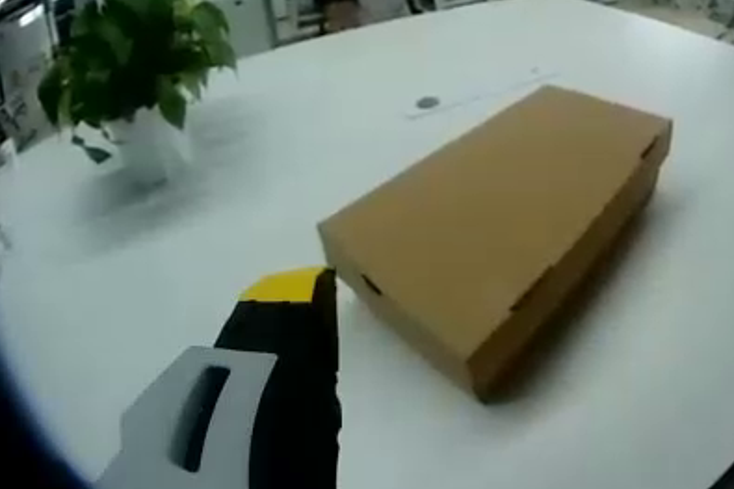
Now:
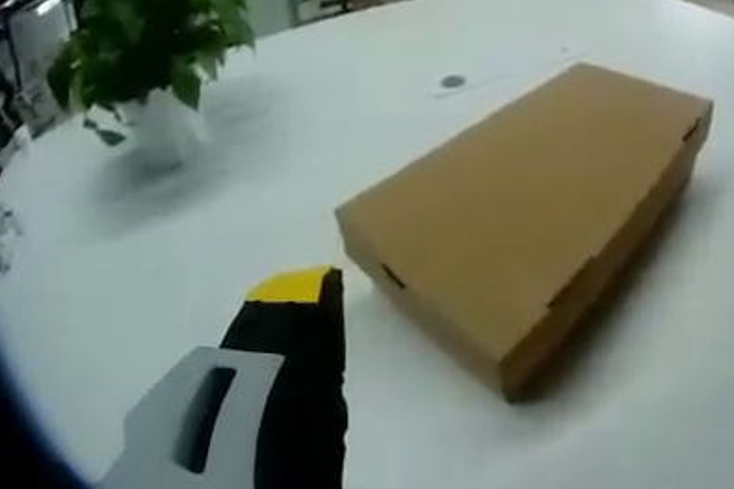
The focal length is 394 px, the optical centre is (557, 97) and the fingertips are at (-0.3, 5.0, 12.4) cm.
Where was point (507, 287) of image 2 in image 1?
[473, 293]
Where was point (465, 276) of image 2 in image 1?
[435, 283]
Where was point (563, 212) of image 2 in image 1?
[525, 226]
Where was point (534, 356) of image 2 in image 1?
[500, 356]
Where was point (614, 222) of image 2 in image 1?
[571, 235]
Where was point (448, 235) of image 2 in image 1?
[420, 247]
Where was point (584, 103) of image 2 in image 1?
[548, 124]
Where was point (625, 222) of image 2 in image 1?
[582, 235]
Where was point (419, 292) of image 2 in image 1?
[395, 299]
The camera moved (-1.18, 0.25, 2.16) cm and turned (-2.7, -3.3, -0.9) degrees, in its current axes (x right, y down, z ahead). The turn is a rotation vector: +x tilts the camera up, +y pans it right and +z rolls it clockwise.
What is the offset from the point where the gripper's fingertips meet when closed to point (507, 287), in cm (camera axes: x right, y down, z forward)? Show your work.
In image 1: (473, 293)
Lens distortion: too large to triangulate
Depth by eye ≈ 18.7 cm
Right of the camera ≈ -2.6 cm
Down from the camera ≈ 9.9 cm
From the fingertips = (right, down, depth) - fingertips = (-2.6, 9.9, 18.7) - (-0.3, 5.0, 12.4) = (-2.3, 4.9, 6.3) cm
Between the fingers? no
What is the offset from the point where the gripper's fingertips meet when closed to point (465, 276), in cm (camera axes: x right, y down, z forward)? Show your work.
In image 1: (435, 283)
Lens distortion: too large to triangulate
Depth by eye ≈ 19.2 cm
Right of the camera ≈ -4.9 cm
Down from the camera ≈ 9.6 cm
From the fingertips = (right, down, depth) - fingertips = (-4.9, 9.6, 19.2) - (-0.3, 5.0, 12.4) = (-4.6, 4.6, 6.8) cm
Between the fingers? no
